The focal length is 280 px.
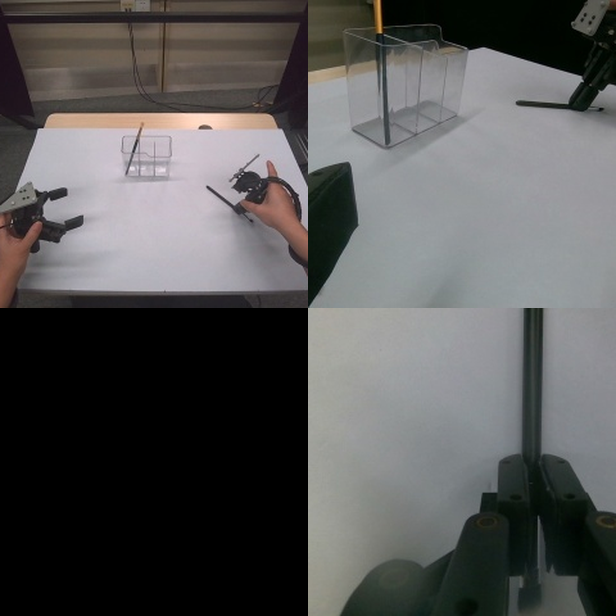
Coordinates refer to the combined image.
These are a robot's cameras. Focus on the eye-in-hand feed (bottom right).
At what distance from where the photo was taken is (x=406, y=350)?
0.11m

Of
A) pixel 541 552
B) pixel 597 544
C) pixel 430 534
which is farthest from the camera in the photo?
pixel 430 534

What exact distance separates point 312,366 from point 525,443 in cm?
8.8

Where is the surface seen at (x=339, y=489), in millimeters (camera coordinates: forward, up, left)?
(118, -11, 47)

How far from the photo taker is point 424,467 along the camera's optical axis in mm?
112

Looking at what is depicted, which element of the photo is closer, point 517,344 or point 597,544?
point 597,544

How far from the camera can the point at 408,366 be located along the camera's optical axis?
112 millimetres

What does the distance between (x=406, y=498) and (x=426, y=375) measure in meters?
0.05

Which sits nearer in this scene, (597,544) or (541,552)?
(597,544)

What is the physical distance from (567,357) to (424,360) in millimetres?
55

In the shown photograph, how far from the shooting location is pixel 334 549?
11.9 cm

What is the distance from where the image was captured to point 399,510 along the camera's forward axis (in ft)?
0.38

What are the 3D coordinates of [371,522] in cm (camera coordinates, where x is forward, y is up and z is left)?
(11.6, -2.4, 3.5)

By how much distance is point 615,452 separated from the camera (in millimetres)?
100

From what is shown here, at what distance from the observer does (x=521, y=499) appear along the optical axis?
0.233 ft

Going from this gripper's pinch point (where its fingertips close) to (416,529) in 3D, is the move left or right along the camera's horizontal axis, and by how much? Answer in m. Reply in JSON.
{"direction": "left", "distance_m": 0.045}

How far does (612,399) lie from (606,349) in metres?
0.02

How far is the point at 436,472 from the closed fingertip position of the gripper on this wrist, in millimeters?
37

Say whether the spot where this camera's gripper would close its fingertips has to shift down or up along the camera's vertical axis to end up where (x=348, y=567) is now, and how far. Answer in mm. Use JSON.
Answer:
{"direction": "down", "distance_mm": 34}

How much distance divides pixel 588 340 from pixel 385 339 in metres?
0.08

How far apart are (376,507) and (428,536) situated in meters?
0.02

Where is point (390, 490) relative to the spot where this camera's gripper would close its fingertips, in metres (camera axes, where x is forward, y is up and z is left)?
(0.005, -0.003, 0.054)

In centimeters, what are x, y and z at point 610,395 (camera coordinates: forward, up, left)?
(9.9, 2.5, -5.7)

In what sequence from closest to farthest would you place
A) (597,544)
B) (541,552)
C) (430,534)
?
(597,544), (541,552), (430,534)

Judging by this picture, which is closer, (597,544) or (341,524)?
(597,544)

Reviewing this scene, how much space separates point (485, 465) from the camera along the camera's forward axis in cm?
10.8

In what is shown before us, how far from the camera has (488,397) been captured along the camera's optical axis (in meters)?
0.11
